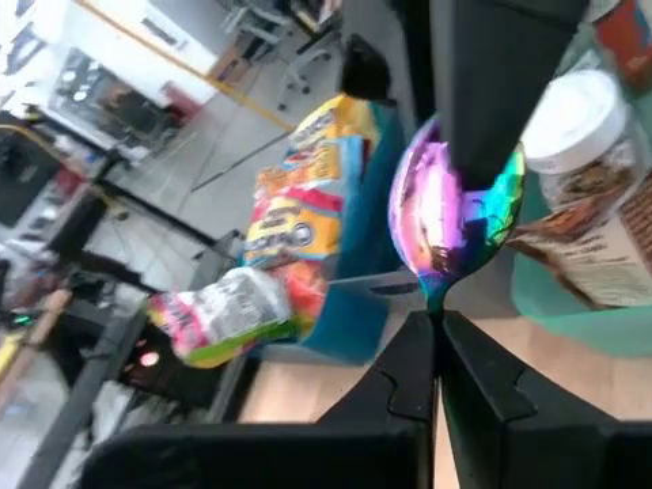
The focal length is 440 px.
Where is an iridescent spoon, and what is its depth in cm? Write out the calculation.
Location: (450, 223)
Edge pixels: (390, 201), (503, 241)
Size in pixels = √((503 − 390)² + (241 − 201)²) = 120 px
True size ≈ 2.7 cm
Depth = focal length × true size / size in pixels = 440 × 2.7 / 120 = 9.9 cm
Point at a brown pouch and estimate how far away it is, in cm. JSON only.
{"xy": [622, 262], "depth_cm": 15.1}
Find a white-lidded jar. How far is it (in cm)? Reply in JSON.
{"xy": [586, 144], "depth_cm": 16.5}
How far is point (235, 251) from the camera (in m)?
3.09
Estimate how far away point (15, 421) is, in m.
2.31
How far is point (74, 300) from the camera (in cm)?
233.0
